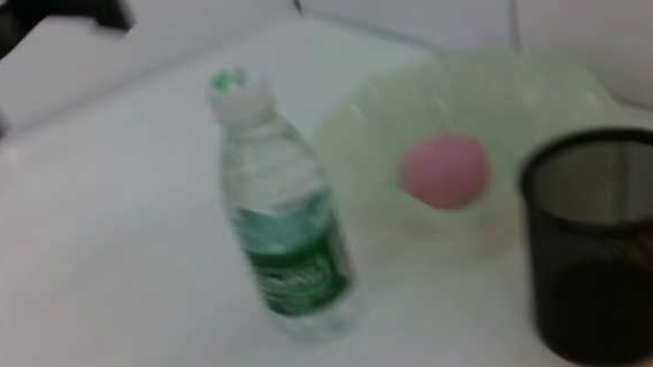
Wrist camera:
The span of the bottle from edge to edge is 5.7 cm.
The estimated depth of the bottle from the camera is 36.4 cm.
